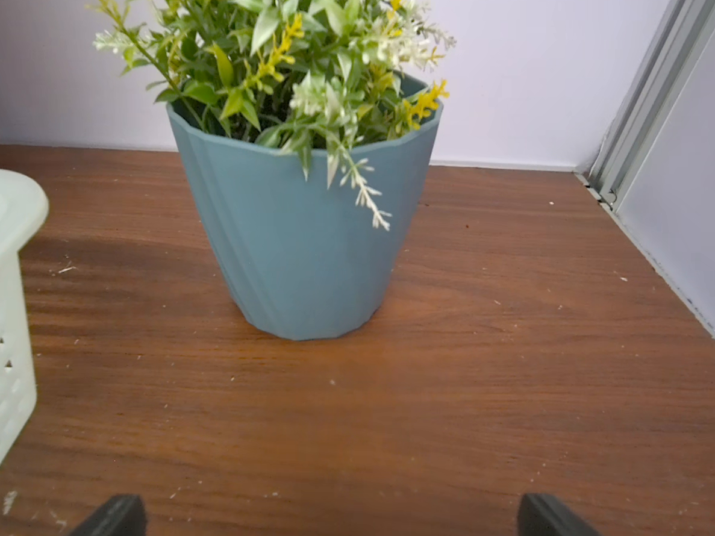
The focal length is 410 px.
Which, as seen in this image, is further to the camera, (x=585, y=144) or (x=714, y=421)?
(x=585, y=144)

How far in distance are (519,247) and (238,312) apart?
24.6 centimetres

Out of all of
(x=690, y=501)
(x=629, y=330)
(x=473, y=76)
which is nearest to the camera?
(x=690, y=501)

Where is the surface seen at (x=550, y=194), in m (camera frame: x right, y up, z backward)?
(0.199, 0.070, -0.458)

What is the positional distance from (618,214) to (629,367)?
26.6cm

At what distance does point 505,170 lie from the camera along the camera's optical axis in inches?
19.50

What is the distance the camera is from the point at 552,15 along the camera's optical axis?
1.341 feet

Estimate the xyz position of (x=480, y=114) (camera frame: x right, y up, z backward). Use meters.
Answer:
(0.126, 0.150, -0.455)

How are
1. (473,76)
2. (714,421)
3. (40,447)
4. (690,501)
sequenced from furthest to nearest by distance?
(473,76), (714,421), (690,501), (40,447)

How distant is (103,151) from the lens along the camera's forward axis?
1.418 ft

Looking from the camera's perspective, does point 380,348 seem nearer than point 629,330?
Yes

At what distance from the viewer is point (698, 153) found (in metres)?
0.41

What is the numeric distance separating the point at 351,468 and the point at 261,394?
0.06m

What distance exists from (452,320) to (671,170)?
30.4cm

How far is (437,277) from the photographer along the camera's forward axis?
324 millimetres

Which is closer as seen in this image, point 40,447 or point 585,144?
point 40,447

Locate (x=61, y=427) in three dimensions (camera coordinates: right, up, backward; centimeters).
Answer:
(-15.7, -7.9, -19.3)

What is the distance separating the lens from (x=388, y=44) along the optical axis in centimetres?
16.6

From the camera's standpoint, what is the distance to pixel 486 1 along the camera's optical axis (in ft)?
1.31

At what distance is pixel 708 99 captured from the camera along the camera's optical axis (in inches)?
16.07

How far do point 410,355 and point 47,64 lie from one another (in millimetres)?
469

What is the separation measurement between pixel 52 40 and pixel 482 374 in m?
0.50

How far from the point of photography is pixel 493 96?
1.461ft
